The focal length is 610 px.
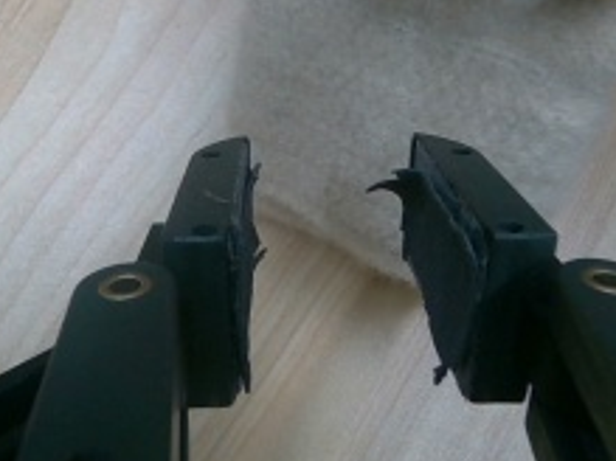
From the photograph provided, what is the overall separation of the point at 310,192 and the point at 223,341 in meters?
0.084

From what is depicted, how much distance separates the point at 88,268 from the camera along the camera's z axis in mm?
153

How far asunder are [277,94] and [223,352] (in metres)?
0.099

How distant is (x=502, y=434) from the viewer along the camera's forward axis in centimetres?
15.1

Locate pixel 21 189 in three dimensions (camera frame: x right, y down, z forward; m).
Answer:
(-0.076, -0.011, 0.158)

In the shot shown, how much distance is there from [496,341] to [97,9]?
0.158m

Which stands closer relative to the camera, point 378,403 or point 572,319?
point 572,319

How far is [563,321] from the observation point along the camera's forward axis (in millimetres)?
71

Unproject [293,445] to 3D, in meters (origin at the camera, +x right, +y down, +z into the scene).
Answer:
(-0.003, 0.050, 0.144)

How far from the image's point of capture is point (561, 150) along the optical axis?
162 millimetres

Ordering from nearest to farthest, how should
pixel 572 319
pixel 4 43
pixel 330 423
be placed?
pixel 572 319, pixel 330 423, pixel 4 43

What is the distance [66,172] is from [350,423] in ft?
0.321

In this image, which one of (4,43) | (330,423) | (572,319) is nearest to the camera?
(572,319)

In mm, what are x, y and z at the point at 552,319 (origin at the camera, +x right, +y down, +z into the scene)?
(29, 10, 74)

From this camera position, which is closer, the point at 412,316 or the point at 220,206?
the point at 220,206

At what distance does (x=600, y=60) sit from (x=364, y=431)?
0.364 feet

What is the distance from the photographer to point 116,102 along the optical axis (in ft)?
0.558

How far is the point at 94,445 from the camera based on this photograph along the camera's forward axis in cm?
5.2

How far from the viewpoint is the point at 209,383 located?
0.079 metres

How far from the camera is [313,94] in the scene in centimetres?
16.0

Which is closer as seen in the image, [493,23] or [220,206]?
[220,206]

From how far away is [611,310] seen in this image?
69 millimetres
